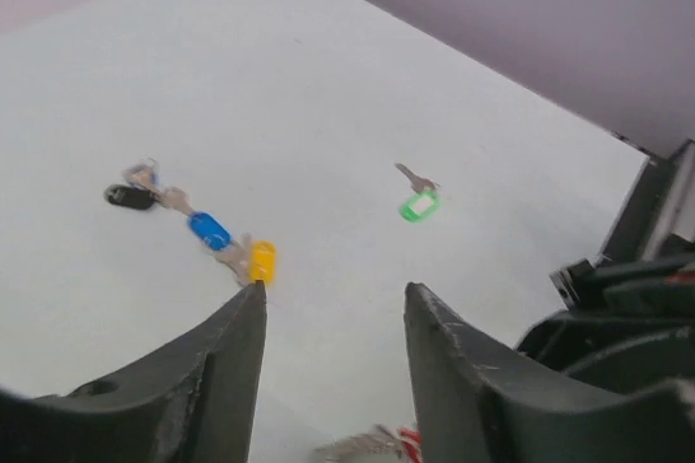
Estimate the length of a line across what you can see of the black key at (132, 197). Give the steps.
Real size ≈ 5.0 cm
Edges: (104, 191), (155, 202)
Apparent size = √((155 - 104)² + (202 - 191)²) = 52 px
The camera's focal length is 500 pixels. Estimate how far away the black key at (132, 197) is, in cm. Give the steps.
Depth = focal length × real size / apparent size = 500 × 5.0 / 52 = 48.1 cm
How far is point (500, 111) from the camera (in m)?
0.660
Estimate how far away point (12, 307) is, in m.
0.391
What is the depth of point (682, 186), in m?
0.630
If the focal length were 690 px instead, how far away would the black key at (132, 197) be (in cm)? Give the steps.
Depth = focal length × real size / apparent size = 690 × 5.0 / 52 = 66.3 cm
